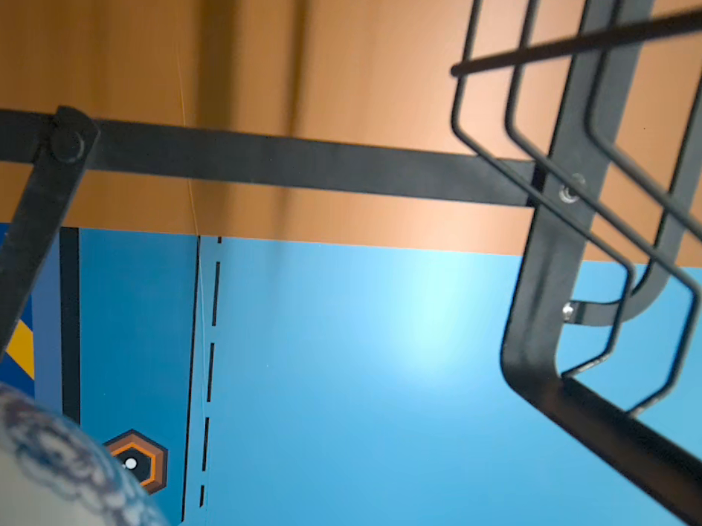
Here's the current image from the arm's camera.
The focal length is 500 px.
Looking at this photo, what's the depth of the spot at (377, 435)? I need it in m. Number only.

0.322

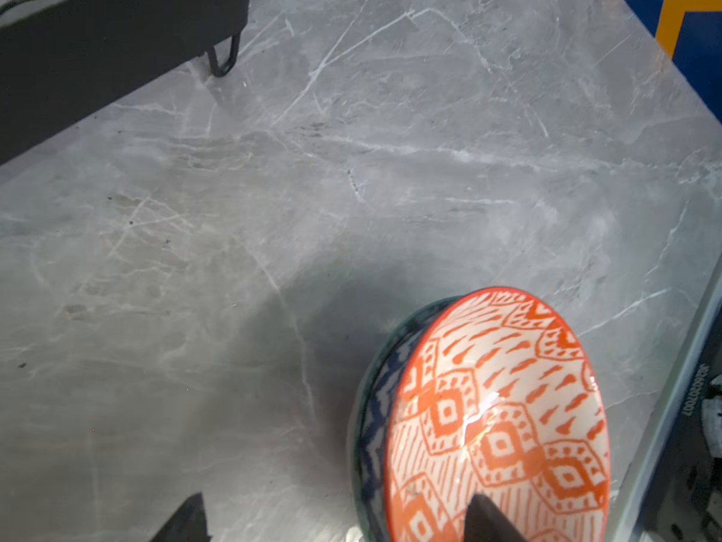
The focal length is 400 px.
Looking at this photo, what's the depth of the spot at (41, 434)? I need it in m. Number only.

0.148

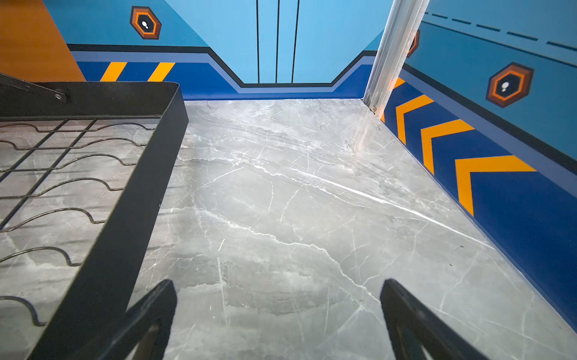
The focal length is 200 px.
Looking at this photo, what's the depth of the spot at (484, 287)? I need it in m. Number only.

0.181

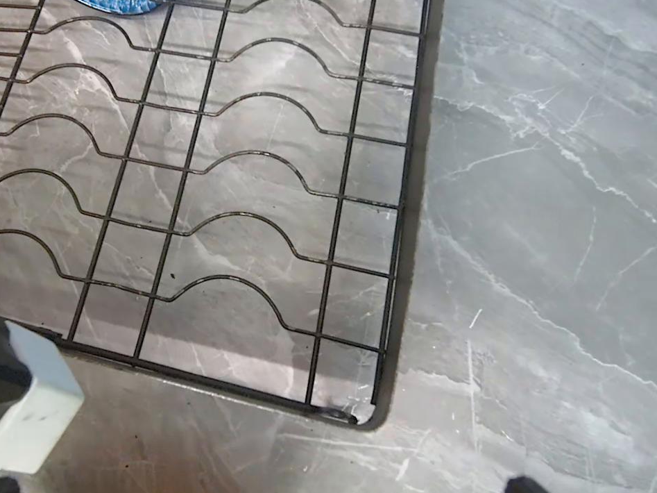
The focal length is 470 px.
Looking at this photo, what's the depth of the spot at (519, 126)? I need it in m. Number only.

0.300

